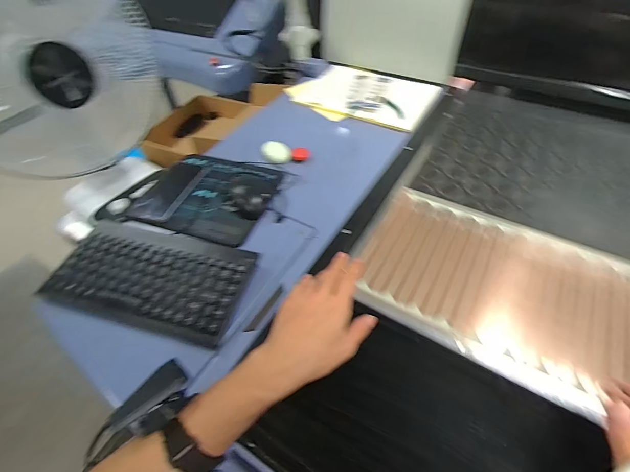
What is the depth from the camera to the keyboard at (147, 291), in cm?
47.9
